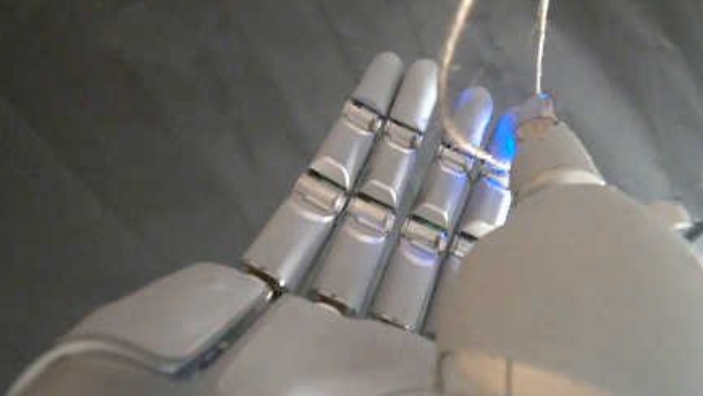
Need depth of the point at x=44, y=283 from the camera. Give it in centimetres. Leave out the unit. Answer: 40.1
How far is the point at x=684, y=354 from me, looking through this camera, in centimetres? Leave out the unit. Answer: 3.9
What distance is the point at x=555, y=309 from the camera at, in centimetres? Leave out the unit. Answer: 4.6
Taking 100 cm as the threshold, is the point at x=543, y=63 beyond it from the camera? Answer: Nope.
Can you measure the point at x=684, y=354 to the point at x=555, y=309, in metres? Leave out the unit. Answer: 0.016
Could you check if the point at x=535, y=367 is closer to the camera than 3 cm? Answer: Nope.
